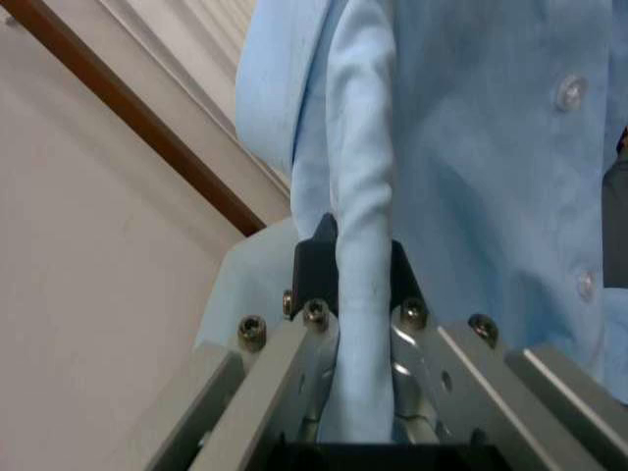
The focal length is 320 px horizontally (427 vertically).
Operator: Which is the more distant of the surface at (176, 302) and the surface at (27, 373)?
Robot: Of the pair the surface at (176, 302) and the surface at (27, 373), the one farther out is the surface at (176, 302).
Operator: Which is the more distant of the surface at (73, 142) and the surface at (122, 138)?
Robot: Of the pair the surface at (73, 142) and the surface at (122, 138), the one farther out is the surface at (122, 138).
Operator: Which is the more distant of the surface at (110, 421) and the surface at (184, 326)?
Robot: Of the pair the surface at (110, 421) and the surface at (184, 326), the one farther out is the surface at (184, 326).
